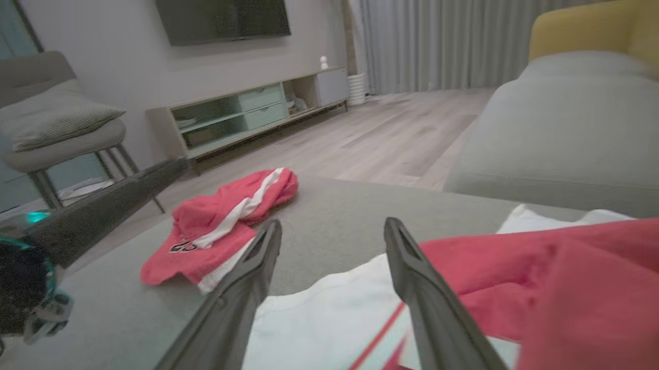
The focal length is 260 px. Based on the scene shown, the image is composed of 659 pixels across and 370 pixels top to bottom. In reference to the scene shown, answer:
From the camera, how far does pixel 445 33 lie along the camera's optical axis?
3.169 metres

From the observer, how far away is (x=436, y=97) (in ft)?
9.810

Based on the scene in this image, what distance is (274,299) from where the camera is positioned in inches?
8.84

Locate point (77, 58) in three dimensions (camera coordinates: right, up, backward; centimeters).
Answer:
(-155.4, 78.4, -155.9)

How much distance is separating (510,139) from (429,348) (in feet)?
2.038

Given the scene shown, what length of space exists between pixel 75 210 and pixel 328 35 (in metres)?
3.583

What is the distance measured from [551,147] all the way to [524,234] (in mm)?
412

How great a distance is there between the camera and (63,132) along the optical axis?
110.2 cm

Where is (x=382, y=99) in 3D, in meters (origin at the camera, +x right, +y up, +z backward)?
(0.702, 1.137, -3.509)

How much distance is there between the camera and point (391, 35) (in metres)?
3.554

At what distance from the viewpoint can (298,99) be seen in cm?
274.7

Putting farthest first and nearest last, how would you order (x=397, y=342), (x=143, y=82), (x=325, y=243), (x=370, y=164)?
(x=143, y=82) > (x=370, y=164) > (x=325, y=243) > (x=397, y=342)

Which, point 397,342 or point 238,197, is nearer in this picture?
point 397,342

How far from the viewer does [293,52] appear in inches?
112.84

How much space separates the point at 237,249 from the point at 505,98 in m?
1.034

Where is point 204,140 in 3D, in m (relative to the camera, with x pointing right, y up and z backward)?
(-1.011, 0.360, -2.094)

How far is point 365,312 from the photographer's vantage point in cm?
17.4

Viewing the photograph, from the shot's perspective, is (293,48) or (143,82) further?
(293,48)

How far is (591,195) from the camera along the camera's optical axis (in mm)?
389

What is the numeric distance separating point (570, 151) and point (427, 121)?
5.897 ft

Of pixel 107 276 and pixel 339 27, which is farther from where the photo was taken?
pixel 339 27

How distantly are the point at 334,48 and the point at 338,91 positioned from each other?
0.800m

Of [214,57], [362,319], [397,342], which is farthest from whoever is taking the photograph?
[214,57]
